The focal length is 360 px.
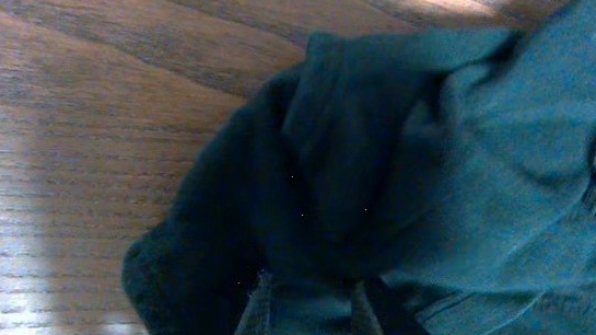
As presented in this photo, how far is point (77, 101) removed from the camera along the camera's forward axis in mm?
80

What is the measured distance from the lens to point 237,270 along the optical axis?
8.9 centimetres

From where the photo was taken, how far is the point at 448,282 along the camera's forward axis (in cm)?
10.1

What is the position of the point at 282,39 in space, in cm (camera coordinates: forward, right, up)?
(9.0, -0.4, 3.3)

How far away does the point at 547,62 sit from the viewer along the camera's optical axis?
0.318 ft

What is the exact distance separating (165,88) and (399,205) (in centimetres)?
6.6

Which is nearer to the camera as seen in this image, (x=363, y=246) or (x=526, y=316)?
(x=363, y=246)

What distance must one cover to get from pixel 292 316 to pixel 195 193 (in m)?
0.04

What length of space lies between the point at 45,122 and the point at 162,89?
1.03 inches

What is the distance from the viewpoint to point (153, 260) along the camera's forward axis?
86 mm

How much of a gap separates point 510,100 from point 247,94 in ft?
0.24

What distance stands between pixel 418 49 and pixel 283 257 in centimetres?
6.4

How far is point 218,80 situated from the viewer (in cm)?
8.8

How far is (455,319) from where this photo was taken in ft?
0.35

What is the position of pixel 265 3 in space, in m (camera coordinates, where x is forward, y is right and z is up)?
(0.088, -0.008, 0.041)

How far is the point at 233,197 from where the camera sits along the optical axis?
3.42 inches

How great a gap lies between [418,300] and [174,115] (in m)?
0.08

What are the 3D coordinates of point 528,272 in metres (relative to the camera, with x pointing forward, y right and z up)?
(0.110, 0.072, -0.033)

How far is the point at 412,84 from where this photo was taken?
0.09 metres
